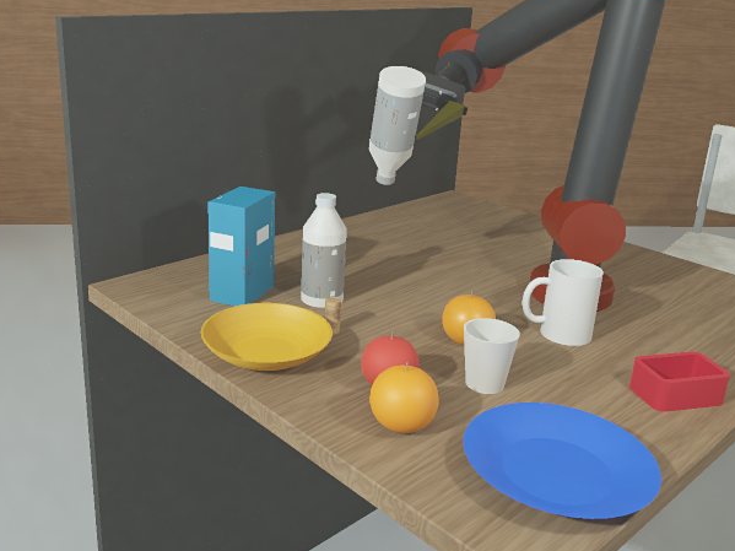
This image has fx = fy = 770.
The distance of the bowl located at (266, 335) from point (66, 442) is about 1396mm.
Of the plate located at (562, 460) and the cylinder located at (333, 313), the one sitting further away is the cylinder.
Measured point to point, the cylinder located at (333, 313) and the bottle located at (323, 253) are 108mm apart.
